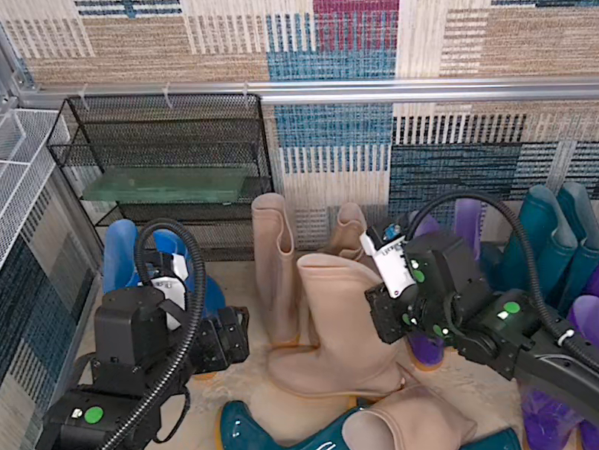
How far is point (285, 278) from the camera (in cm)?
90.9
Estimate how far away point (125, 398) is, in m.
0.529
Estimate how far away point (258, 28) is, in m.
0.889
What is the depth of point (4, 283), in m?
0.935
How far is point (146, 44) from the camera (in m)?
0.903
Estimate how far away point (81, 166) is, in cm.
109.4
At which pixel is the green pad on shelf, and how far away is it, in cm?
(111, 184), 99.7 cm
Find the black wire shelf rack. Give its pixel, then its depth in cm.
(204, 166), 111.2 cm
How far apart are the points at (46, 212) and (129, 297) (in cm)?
67.1
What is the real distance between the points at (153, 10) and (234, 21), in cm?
12.1
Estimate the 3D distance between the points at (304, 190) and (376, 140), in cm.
18.2
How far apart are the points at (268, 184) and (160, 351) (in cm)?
61.4
